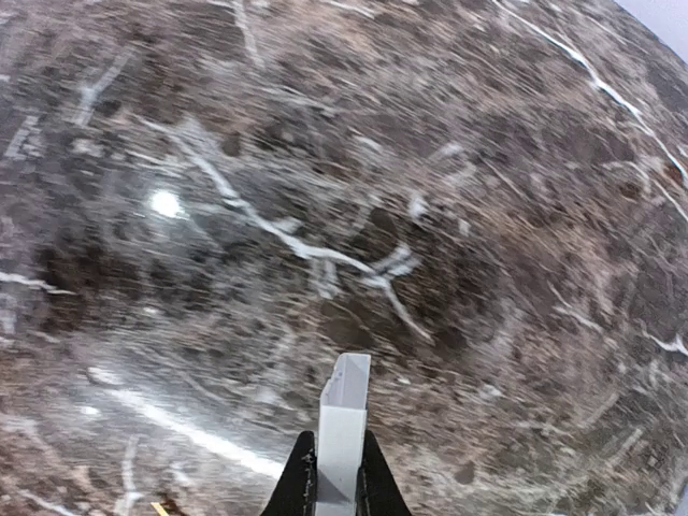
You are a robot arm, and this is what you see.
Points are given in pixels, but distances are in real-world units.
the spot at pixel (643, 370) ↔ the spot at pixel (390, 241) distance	9.0 in.
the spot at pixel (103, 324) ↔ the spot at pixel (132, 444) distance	3.0 in.
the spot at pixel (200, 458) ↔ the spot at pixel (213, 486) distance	0.8 in.
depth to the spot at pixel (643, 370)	8.1 in.
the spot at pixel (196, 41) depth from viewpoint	8.4 in.
